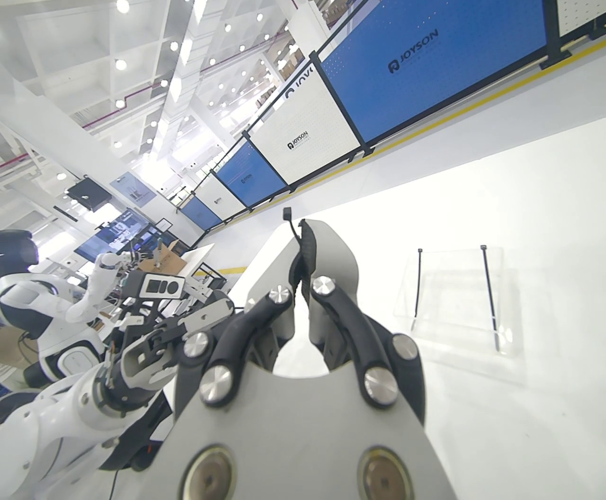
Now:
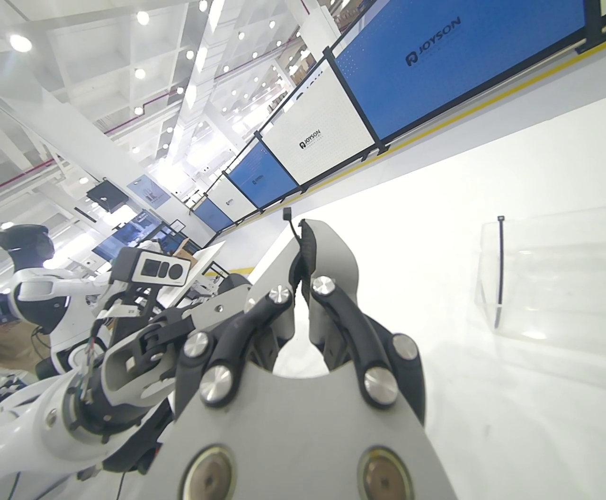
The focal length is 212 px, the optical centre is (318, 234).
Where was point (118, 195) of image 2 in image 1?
[100, 193]
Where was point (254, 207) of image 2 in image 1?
[243, 206]
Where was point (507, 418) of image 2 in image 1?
hidden
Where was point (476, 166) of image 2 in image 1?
[423, 198]
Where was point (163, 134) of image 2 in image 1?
[146, 128]
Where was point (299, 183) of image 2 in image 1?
[287, 182]
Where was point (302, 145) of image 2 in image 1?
[290, 145]
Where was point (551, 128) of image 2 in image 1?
[476, 173]
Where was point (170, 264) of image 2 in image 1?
[168, 282]
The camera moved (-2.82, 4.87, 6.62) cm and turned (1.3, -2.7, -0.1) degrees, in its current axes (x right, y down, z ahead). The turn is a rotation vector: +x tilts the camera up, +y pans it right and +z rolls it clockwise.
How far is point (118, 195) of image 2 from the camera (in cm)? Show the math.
Match in image 1: (100, 193)
Lens distortion: small
With the camera's turn undone = (100, 193) rotated by (-1.3, 2.7, 0.1) degrees = (120, 199)
Shift in y = 199 - 195 = 4 px, too small to triangulate
Depth ~ 342.6 cm
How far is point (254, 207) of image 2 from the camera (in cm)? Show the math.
Match in image 1: (243, 206)
Lens distortion: small
With the camera's turn undone = (243, 206) rotated by (-1.3, 2.7, 0.1) degrees = (254, 211)
Shift in y = 211 - 207 = 4 px, too small to triangulate
Depth ~ 392.8 cm
